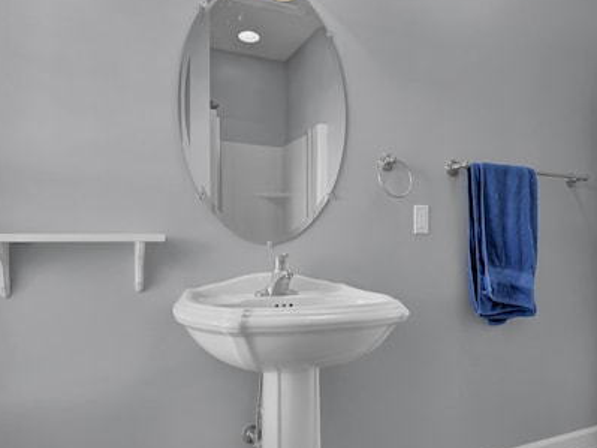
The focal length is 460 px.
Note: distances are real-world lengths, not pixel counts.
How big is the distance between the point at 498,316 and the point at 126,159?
155 cm

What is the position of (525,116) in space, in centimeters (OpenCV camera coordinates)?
(104, -49, 214)

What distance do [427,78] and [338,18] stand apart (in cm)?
44

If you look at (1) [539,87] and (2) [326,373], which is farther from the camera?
(1) [539,87]

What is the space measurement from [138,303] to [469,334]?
1.35m

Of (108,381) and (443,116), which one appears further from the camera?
(443,116)

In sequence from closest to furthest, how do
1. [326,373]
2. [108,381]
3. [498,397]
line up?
[108,381]
[326,373]
[498,397]

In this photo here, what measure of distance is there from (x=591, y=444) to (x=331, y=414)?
4.92ft

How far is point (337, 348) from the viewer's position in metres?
1.10

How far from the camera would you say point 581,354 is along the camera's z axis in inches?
88.4

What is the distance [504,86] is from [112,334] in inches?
74.6

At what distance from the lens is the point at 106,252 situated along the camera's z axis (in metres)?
1.41

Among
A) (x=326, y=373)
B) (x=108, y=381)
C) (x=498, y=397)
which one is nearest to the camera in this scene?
(x=108, y=381)

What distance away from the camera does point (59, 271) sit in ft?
4.45

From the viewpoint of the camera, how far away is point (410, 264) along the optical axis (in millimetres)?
1844

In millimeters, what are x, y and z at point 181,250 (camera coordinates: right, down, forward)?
(-375, 89, 1489)

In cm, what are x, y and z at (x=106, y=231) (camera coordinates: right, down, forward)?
(-58, 2, 140)

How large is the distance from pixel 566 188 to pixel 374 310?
1.62m

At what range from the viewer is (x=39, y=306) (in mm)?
1333

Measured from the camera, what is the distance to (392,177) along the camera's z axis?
1.83 metres

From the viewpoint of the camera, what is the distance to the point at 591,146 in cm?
233

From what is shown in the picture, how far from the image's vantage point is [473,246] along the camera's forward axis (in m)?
1.90
